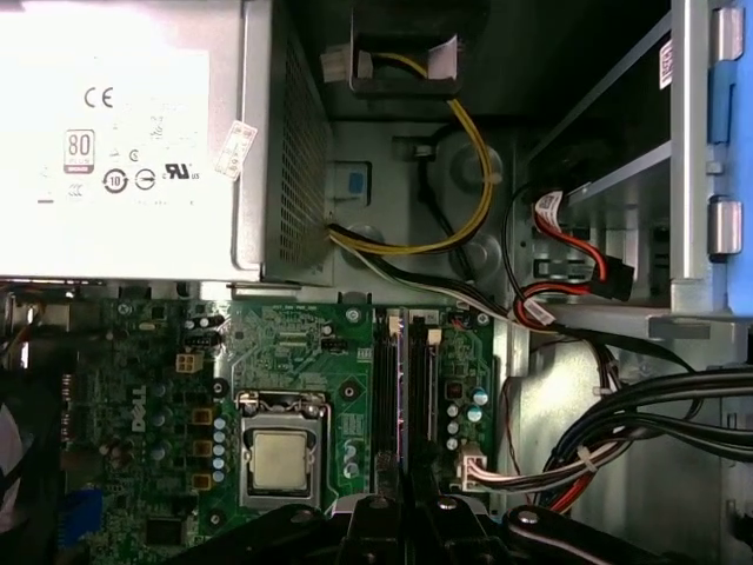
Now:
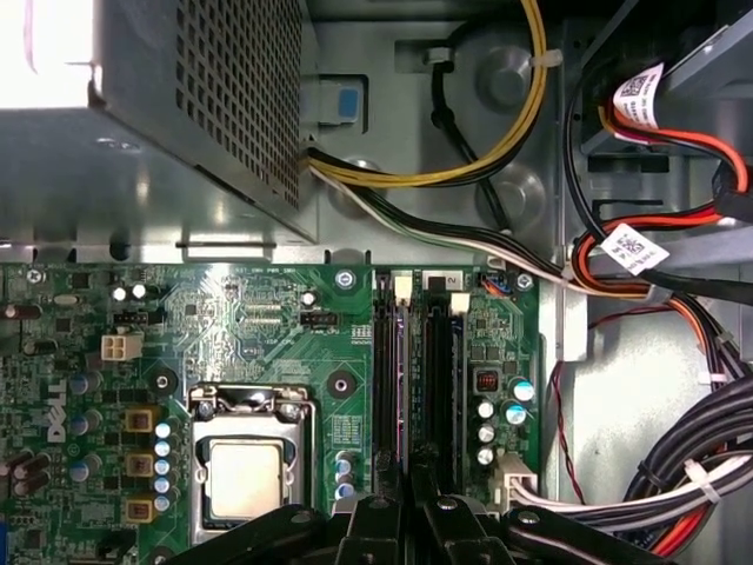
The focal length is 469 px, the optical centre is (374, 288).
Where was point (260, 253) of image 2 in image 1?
[290, 293]
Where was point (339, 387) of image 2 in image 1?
[348, 393]
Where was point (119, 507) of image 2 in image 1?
[184, 479]
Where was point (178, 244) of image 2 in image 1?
[228, 285]
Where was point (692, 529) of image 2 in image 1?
[580, 489]
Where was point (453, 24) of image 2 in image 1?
[436, 125]
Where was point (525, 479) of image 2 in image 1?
[478, 460]
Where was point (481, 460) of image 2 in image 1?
[449, 447]
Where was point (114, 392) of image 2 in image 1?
[181, 395]
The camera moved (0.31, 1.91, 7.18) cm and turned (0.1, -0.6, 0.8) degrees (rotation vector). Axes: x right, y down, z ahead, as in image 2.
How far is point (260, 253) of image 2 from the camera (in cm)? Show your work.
Same point in image 1: (290, 293)
Lens distortion: small
Without the rotation = (290, 293) rotated by (-0.1, 0.6, -0.8) degrees = (295, 295)
Disparity in y = 295 - 253 = 42 px
Pixels from centre = 295 - 288 = 7 px
Depth = (focal length * move down - pixels from centre * move ahead) / disparity = (469 * 1.91 - 7 * 7.18) / 42 = (895.79 - 50.26) / 42 = 845.53 / 42 = 20.1 cm
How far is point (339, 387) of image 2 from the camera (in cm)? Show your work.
Same point in image 1: (348, 393)
Lens distortion: small
Without the rotation = (348, 393) rotated by (-0.1, 0.6, -0.8) degrees = (354, 394)
Disparity in x = 354 - 339 = 15 px
Pixels from centre = 354 - 374 = -20 px
Depth = (focal length * move right - pixels from centre * move ahead) / disparity = (469 * 0.31 - (-20) * 7.18) / 15 = (145.39 - (-143.6)) / 15 = 288.99 / 15 = 19.3 cm
